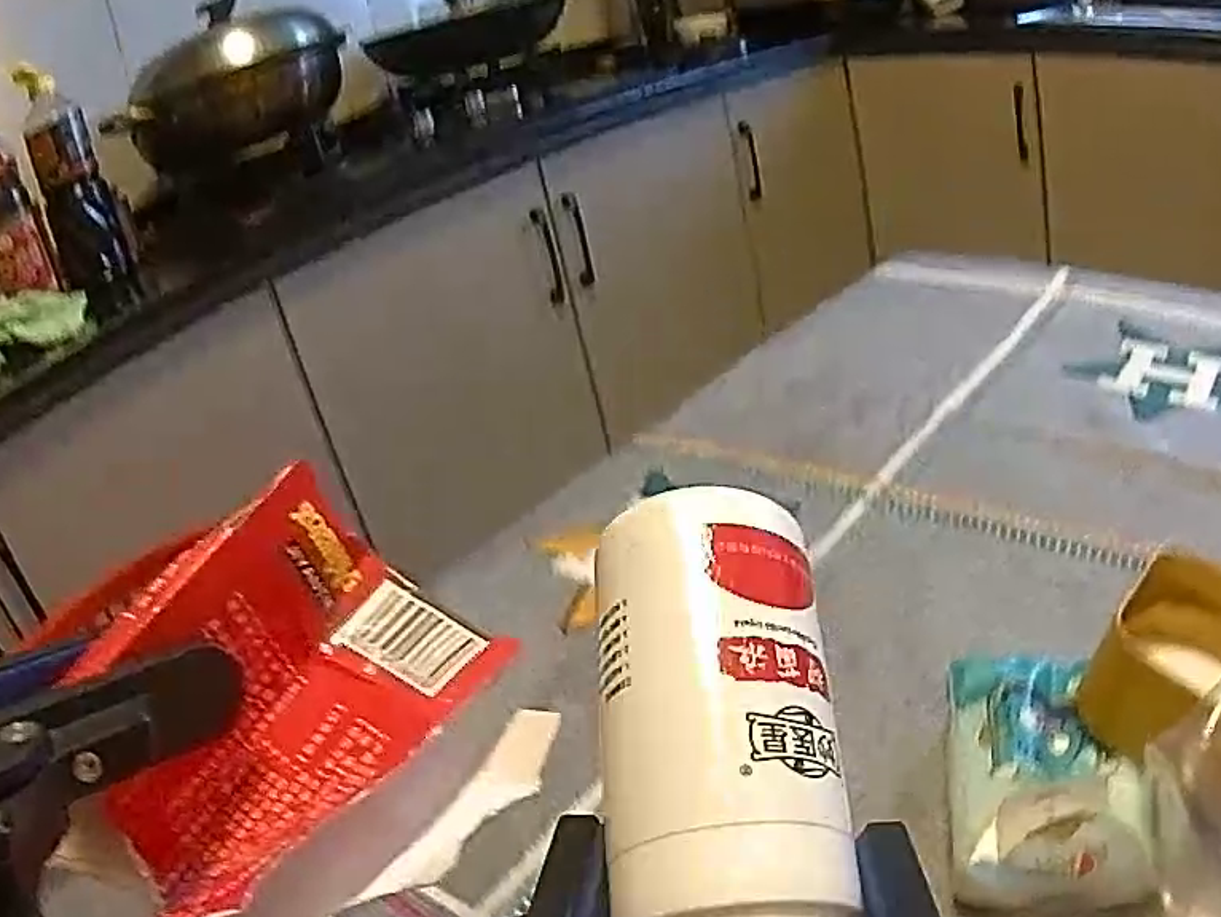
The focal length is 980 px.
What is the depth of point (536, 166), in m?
1.099
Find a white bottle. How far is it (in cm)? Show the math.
Location: (735, 889)
Endpoints: (610, 895), (856, 877)
Span in pixels = sqrt((856 - 610)^2 + (895 - 877)^2) = 247 px
Physical span ≈ 2.8 cm
Depth = focal length * physical span / span in pixels = 980 * 2.8 / 247 = 11.1 cm
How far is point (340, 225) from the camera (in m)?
0.915
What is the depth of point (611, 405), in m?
1.320
